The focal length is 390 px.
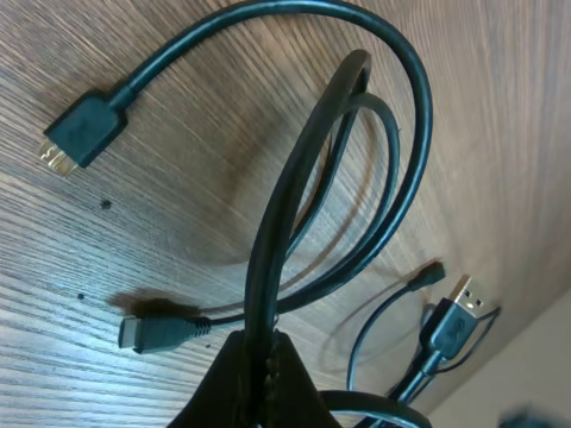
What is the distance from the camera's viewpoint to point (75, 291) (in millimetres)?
157

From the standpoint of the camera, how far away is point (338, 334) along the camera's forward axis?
1.089ft

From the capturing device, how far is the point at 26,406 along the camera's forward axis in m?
0.180

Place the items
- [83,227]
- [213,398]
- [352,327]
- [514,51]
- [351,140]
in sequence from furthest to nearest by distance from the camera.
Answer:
1. [352,327]
2. [514,51]
3. [351,140]
4. [83,227]
5. [213,398]

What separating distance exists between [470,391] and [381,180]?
803 millimetres

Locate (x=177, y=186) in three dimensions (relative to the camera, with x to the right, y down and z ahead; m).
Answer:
(-0.044, -0.011, 0.155)

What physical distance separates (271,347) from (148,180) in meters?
0.092

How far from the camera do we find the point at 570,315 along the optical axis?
32.51 inches

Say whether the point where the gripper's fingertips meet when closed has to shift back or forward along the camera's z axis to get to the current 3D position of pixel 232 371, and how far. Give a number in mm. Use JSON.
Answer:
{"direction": "back", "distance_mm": 24}

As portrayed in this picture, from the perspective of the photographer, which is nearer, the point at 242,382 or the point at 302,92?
the point at 242,382

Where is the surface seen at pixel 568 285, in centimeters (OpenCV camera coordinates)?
(56.6, 14.5, 80.3)

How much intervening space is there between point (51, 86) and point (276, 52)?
0.079m

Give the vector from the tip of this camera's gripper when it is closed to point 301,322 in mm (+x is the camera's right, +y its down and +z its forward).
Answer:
(18, 46, 189)

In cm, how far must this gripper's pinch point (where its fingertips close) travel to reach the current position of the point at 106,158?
8.6

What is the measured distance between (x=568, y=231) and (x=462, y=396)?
47.7 centimetres

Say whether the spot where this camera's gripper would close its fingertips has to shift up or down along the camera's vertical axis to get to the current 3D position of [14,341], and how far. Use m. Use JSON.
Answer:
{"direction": "down", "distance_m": 0.020}

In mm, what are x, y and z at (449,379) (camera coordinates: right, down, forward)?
(304, 310, 733)

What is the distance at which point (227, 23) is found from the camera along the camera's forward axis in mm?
127

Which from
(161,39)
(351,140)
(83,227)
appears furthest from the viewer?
(351,140)

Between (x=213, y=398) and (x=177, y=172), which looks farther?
(x=177, y=172)

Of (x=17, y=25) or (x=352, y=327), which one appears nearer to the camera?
(x=17, y=25)

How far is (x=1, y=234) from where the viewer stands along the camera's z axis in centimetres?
12.7

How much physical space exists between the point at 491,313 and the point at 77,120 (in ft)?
2.043

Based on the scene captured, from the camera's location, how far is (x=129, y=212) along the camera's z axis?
0.491 ft

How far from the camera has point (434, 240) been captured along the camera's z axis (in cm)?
32.5

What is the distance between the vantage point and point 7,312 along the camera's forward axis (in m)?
0.145

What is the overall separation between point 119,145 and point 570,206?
0.530 metres
